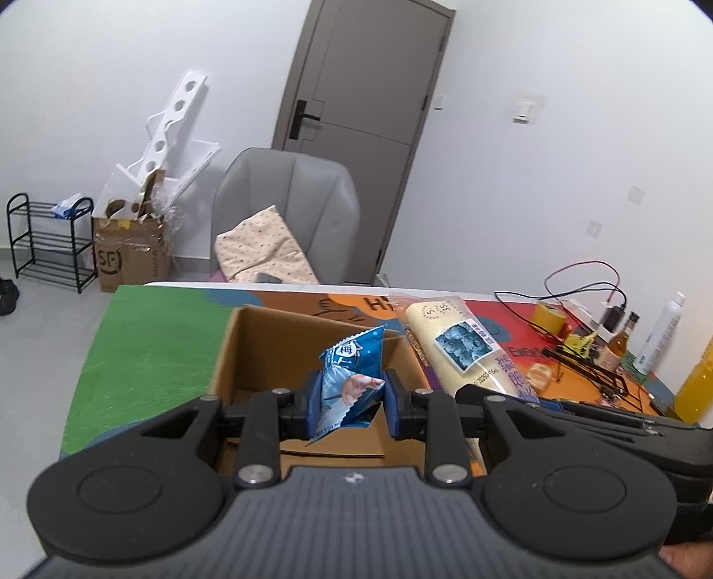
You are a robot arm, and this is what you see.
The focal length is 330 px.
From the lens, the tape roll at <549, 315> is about 64.1cm away.
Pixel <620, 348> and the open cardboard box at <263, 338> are 70.4cm apart.
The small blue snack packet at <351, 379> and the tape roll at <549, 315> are 66.3cm apart.
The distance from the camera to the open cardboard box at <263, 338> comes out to 29.4cm.
